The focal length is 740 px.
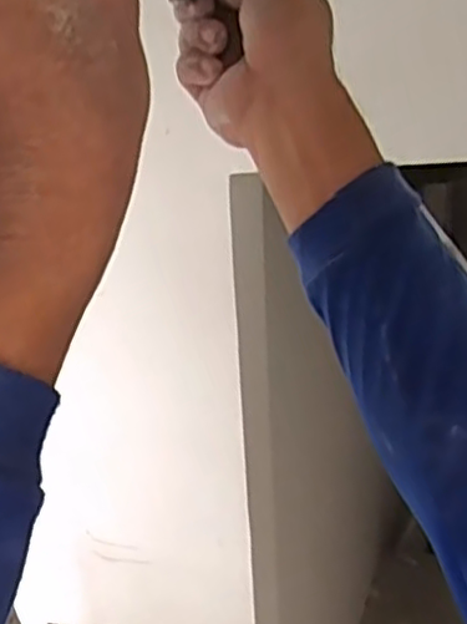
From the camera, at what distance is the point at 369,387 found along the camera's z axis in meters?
0.40

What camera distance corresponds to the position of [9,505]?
0.23 metres

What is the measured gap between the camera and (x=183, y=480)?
110.3 centimetres

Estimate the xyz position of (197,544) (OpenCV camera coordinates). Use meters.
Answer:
(-0.057, 0.370, 1.121)

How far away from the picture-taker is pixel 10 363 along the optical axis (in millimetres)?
231

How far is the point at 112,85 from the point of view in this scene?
24.3 centimetres

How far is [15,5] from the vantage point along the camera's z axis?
22.0 centimetres

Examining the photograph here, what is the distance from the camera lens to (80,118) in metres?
0.23

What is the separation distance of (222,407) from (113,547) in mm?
337

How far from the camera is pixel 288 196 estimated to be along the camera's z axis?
0.44 meters

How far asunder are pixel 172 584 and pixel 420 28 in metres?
1.03

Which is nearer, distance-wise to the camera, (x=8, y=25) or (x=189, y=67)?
(x=8, y=25)

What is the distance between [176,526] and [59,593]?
1.046 feet

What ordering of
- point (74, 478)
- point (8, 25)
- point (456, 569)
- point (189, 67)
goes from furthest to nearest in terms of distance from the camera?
point (74, 478), point (189, 67), point (456, 569), point (8, 25)

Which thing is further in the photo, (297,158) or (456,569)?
(297,158)

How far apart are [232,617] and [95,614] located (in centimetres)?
28.1

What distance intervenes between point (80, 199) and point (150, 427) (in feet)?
2.95

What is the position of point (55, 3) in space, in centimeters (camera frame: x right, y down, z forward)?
(-4.9, -8.1, 22.4)

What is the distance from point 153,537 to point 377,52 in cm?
97.5

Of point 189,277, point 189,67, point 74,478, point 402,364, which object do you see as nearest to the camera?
point 402,364

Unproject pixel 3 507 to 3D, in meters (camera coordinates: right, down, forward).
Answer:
(-0.074, 0.063, 0.228)

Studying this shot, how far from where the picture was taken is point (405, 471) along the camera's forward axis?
384 millimetres

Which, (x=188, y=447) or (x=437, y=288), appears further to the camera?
(x=188, y=447)
